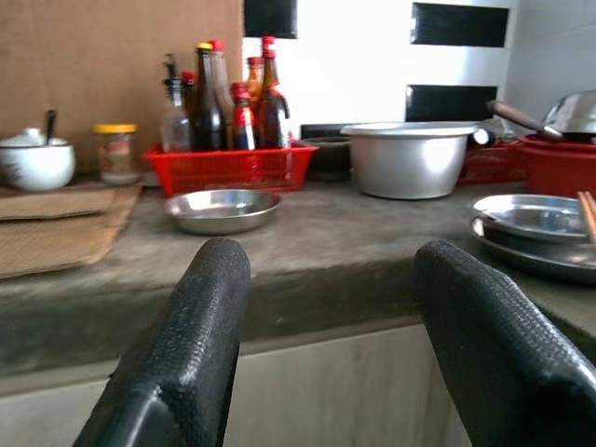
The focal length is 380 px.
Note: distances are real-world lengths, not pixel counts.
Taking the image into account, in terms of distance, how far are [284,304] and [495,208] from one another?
273 mm

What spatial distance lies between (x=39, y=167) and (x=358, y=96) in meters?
0.700

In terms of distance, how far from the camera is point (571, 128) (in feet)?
1.859

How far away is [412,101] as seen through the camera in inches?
37.87

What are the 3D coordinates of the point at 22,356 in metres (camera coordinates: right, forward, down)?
(-0.242, 0.332, 0.121)

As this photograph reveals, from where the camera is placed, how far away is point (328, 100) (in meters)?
0.917

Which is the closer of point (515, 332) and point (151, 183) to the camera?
point (515, 332)

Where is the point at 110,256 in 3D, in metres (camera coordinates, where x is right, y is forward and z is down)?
(-0.205, 0.412, 0.041)

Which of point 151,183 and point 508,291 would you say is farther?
point 151,183

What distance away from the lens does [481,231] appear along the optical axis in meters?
0.396

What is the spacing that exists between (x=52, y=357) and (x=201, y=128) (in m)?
0.453

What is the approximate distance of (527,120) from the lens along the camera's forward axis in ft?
1.691

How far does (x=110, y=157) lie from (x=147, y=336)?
2.527 ft

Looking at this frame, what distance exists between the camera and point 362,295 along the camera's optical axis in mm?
404

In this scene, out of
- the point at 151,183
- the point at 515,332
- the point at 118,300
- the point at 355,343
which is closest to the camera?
the point at 515,332

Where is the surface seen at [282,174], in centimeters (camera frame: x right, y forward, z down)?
(-2.8, 70.6, -8.3)

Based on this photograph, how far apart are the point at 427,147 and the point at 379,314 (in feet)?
1.026

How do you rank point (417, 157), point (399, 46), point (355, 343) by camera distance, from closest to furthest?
point (355, 343) → point (417, 157) → point (399, 46)

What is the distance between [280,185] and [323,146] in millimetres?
146

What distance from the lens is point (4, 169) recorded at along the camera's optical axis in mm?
695

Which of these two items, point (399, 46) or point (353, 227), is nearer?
point (353, 227)

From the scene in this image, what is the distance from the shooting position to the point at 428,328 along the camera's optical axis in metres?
0.093

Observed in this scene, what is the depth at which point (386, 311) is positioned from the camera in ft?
1.372
